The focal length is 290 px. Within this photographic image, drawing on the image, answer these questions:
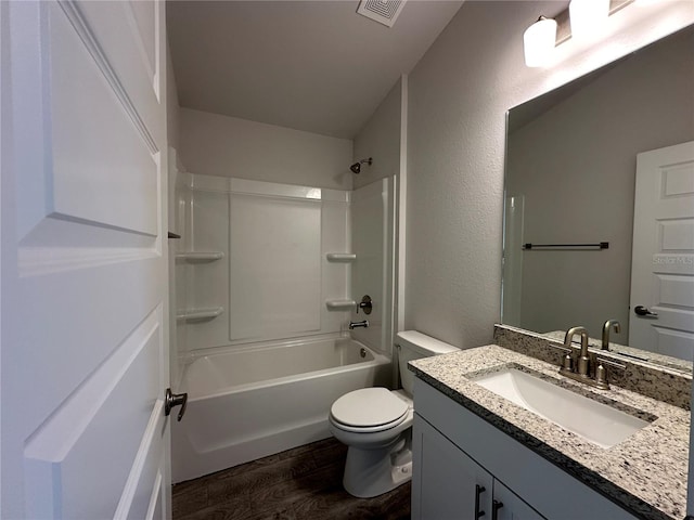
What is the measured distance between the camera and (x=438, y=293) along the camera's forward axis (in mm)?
1802

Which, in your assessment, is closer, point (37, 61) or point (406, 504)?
point (37, 61)

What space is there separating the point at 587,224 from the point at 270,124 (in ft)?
7.59

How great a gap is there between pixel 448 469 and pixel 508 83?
167cm

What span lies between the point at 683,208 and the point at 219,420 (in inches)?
87.8

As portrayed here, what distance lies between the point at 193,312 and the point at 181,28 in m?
1.81

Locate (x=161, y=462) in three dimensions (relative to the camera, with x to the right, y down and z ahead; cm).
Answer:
(-46, 50, 71)

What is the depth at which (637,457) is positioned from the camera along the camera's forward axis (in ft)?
2.12

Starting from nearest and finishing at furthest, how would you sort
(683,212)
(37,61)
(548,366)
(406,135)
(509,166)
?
(37,61)
(683,212)
(548,366)
(509,166)
(406,135)

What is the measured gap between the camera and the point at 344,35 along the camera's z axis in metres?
1.72

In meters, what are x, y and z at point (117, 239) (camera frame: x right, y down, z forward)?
(-0.33, -0.03, 0.42)

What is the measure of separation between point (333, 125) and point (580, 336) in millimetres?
2285

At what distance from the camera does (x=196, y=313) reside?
86.1 inches

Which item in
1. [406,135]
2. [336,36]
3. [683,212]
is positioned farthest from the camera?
[406,135]

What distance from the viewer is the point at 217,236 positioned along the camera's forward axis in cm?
230

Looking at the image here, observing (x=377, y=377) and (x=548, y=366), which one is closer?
(x=548, y=366)

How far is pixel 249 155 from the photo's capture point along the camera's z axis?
7.96 ft

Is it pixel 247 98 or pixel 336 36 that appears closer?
pixel 336 36

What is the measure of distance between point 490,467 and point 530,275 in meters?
0.83

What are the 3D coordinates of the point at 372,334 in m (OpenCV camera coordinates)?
(0.21, 0.62, 2.40)

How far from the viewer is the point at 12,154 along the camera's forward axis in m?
0.21

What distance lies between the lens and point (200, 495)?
4.98 ft

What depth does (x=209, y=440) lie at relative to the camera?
166 cm
